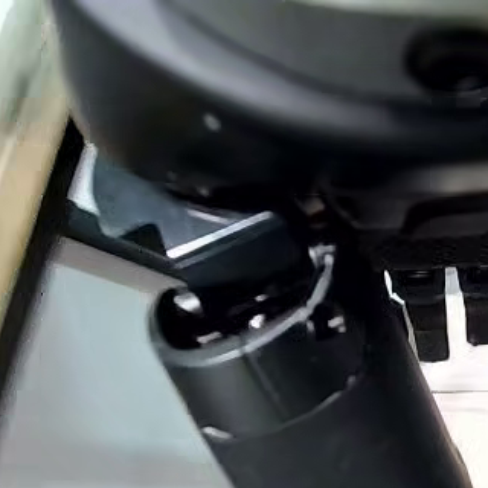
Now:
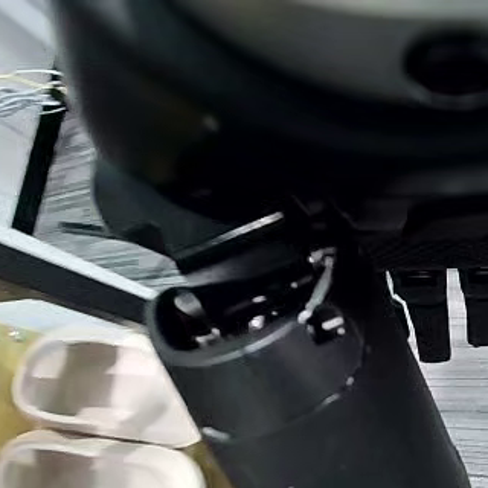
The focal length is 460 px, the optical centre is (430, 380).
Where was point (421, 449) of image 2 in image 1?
on the gripper
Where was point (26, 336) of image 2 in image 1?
hidden
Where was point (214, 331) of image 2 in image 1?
on the gripper
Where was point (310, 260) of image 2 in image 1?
on the gripper
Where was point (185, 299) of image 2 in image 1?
on the gripper
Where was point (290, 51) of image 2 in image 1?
on the gripper
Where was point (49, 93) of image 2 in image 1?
hidden
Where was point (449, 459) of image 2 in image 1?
on the gripper
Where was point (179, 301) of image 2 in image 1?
on the gripper
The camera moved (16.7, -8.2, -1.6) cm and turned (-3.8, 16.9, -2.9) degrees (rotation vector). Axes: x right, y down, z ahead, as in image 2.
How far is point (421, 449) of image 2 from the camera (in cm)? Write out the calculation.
Same point in image 1: it moves with the camera, so can't triangulate
Estimated depth ~ 8.0 cm
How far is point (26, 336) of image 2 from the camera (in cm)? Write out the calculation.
Same point in image 1: hidden, so can't triangulate
Estimated depth ~ 48.5 cm
